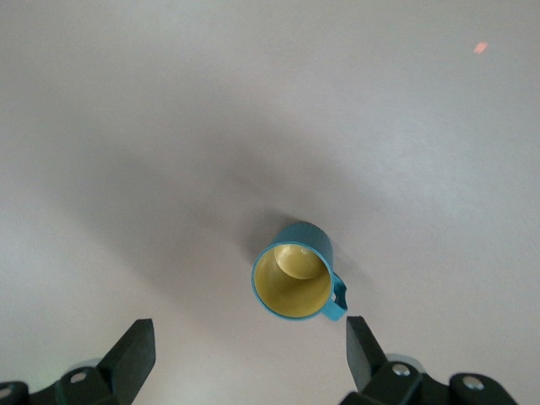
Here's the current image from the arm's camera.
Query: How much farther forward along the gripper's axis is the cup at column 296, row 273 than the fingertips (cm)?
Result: roughly 24.1 centimetres
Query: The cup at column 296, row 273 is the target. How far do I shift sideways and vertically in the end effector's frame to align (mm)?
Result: 44 millimetres to the right, 56 millimetres down
